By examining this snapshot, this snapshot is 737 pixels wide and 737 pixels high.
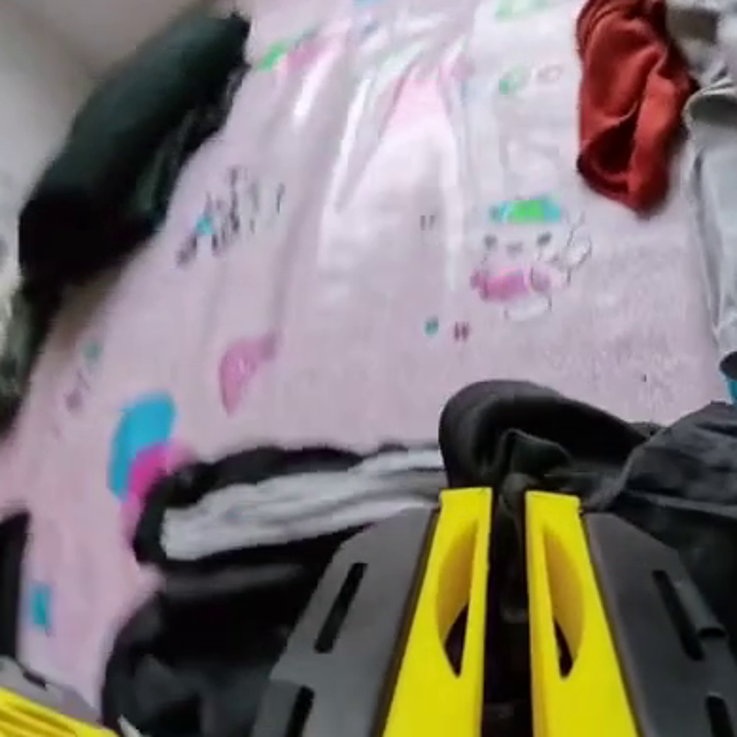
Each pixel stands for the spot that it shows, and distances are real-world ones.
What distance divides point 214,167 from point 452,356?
63.6 centimetres

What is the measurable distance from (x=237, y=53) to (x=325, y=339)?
2.772 ft

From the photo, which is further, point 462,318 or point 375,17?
point 375,17

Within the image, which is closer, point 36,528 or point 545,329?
point 545,329

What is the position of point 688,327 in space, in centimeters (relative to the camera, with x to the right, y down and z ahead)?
(22.4, -3.8, 33.5)

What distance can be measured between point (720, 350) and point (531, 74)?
0.441 meters

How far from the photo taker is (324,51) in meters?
0.882

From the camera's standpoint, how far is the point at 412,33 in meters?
0.760

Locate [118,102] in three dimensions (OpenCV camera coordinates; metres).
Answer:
(-0.466, -0.486, 0.889)

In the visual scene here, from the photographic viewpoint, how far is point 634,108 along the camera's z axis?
1.341 ft

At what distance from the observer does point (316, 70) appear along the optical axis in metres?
0.854

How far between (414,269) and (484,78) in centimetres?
29.7

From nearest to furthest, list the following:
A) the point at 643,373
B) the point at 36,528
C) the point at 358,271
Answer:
1. the point at 643,373
2. the point at 358,271
3. the point at 36,528

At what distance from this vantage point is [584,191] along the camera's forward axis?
44.2 centimetres

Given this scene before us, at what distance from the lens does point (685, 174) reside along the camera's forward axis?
0.392 m

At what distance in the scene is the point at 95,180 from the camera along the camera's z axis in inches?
32.24

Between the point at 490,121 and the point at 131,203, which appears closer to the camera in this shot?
the point at 490,121

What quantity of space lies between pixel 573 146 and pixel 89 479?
0.705m

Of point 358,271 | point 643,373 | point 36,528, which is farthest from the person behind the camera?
point 36,528

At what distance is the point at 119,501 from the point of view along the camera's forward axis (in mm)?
621

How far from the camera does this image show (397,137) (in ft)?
2.053

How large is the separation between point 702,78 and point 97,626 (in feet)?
2.828

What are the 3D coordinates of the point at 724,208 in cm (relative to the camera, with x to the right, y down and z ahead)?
(24.2, -12.7, 31.9)
